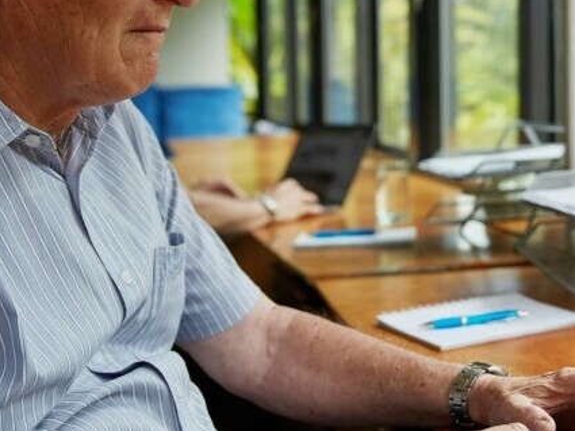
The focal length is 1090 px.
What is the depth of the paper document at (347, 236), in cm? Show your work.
Edges: (294, 240), (416, 235)
Real size across the line of sight: about 25.6 cm
Apparent size = sqrt((416 - 294)^2 + (240 - 235)^2) = 122 px
Depth = focal length * real size / apparent size = 1090 * 25.6 / 122 = 228.7 cm
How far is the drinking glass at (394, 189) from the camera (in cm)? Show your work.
Edges: (391, 158), (392, 227)
Real size across the line of sight: about 17.7 cm
Apparent size = sqrt((392 - 391)^2 + (227 - 158)^2) = 69 px
Depth = focal length * real size / apparent size = 1090 * 17.7 / 69 = 279.6 cm
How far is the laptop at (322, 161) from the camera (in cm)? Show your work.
Edges: (360, 124), (323, 206)
Real size across the line of sight: about 24.9 cm
Apparent size = sqrt((360 - 323)^2 + (206 - 124)^2) = 90 px
Depth = focal length * real size / apparent size = 1090 * 24.9 / 90 = 301.6 cm
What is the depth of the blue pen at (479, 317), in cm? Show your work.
Edges: (427, 326), (521, 312)
Real size across the line of sight: about 13.5 cm
Apparent size = sqrt((521 - 427)^2 + (326 - 312)^2) = 95 px
Depth = focal length * real size / apparent size = 1090 * 13.5 / 95 = 154.9 cm
